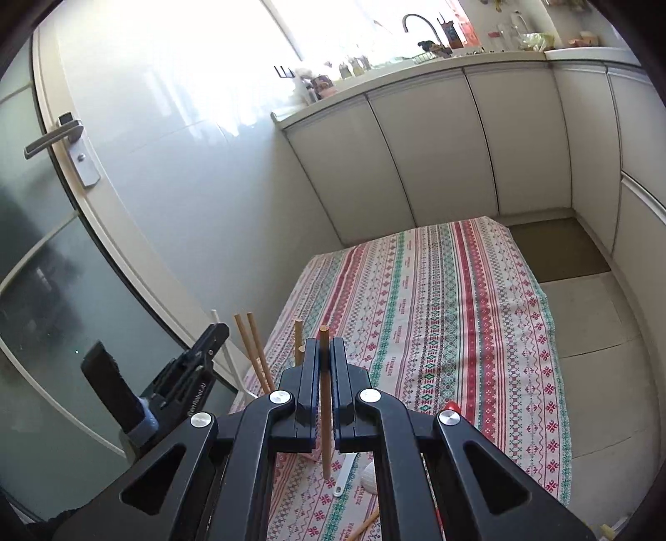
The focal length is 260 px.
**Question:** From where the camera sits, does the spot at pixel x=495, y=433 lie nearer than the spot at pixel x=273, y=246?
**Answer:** yes

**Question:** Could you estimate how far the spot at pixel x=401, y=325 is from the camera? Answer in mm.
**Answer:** It's about 466 mm away.

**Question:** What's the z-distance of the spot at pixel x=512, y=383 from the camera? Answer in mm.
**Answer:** Roughly 271 mm.

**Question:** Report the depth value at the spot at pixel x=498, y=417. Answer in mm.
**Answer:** It's roughly 250 mm from the lens.

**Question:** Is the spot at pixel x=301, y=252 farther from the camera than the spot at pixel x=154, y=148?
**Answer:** yes

